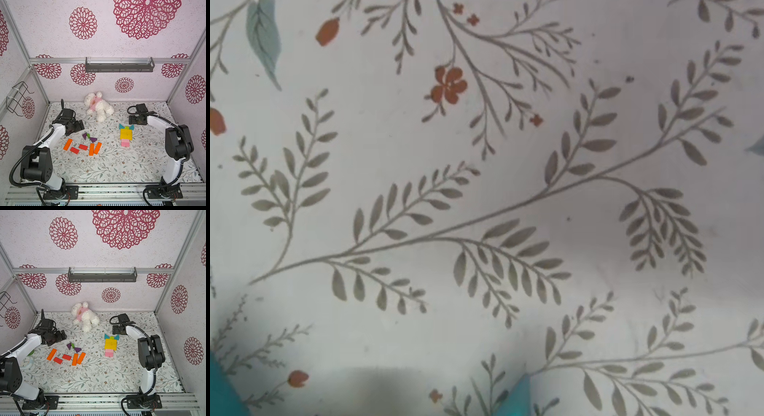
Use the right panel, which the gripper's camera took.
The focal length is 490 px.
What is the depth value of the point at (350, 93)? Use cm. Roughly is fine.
~18 cm
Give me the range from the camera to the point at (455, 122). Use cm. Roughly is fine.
~17 cm
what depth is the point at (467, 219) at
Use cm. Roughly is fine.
~17 cm
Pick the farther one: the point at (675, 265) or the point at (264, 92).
the point at (264, 92)
